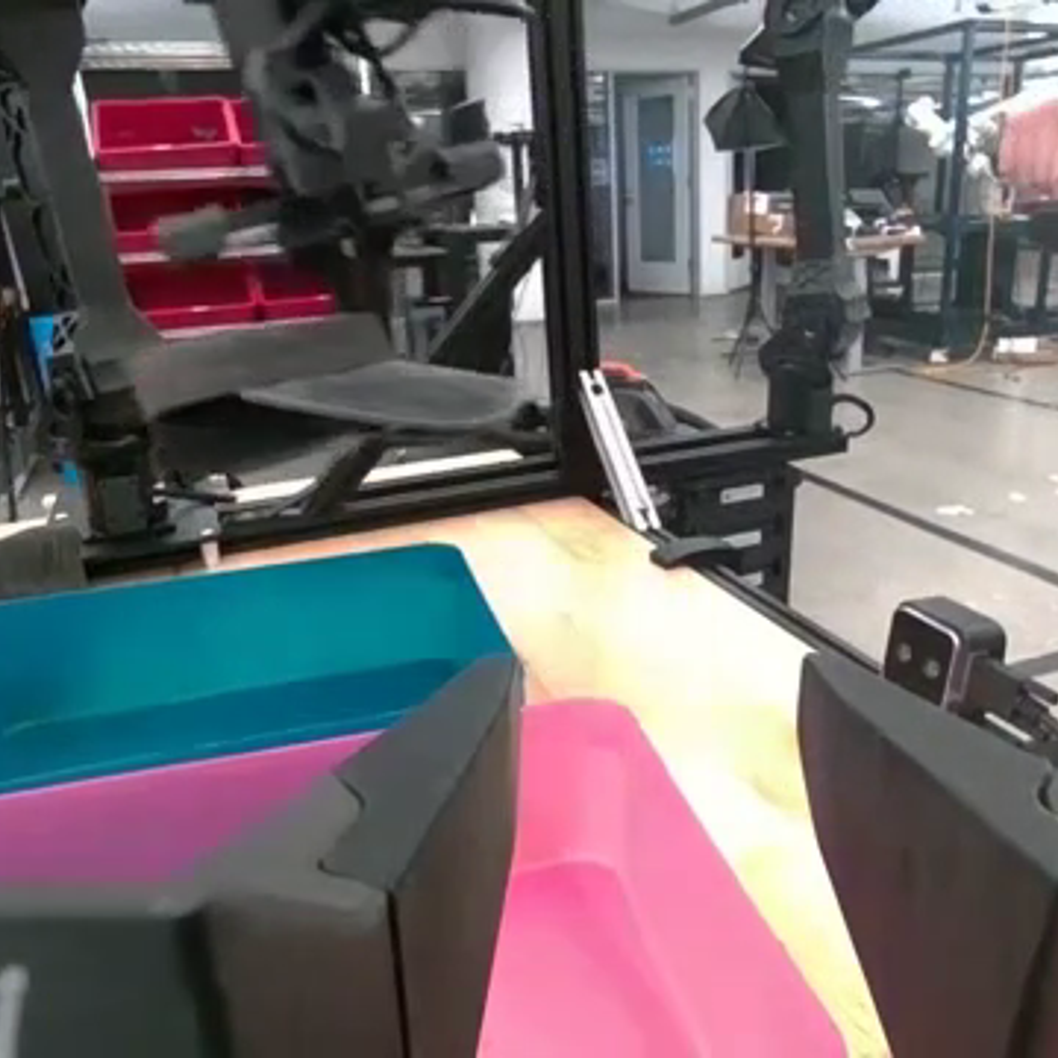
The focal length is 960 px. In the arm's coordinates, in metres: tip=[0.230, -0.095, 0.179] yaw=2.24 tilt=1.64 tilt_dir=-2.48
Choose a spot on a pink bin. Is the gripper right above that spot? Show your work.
Pink bin: pixel (645, 971)
Spot straight below the gripper: below the picture
Offset right in the picture ≈ 0.007 m
Offset up in the picture ≈ 0.170 m
Picture right, in the arm's axes = (cos(yaw), sin(yaw)) = (cos(2.24), sin(2.24)) = (-0.620, 0.784)
Picture up, in the arm's axes = (-sin(yaw), cos(yaw)) = (-0.784, -0.620)
Move = offset right · picture right + offset up · picture up = 0.007 · (-0.620, 0.784) + 0.170 · (-0.784, -0.620) = (-0.138, -0.100) m
Goal = tip + move = (0.230, -0.095) + (-0.138, -0.100) = (0.092, -0.195) m
Distance to move = √((-0.138)² + (-0.100)²) = 0.170 m
Lined up (within 0.02 m)? 0.170 ≥ 0.02, so no
